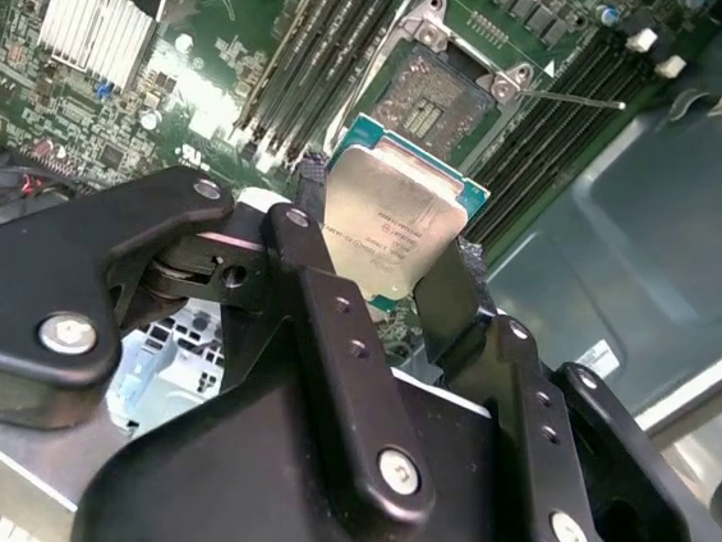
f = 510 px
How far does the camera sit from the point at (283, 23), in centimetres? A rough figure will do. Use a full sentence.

The camera is separated from the point at (283, 23) by 24 centimetres.

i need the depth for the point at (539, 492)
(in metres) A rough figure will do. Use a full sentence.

The point at (539, 492) has a depth from the camera of 0.07 metres.

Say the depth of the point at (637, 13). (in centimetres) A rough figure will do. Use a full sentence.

The estimated depth of the point at (637, 13) from the camera is 23 centimetres.

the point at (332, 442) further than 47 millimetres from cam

Yes.

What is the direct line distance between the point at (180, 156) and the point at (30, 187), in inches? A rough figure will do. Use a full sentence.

A string stretched from the point at (180, 156) to the point at (30, 187) would measure 4 inches.

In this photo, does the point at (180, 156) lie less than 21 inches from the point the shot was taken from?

Yes.

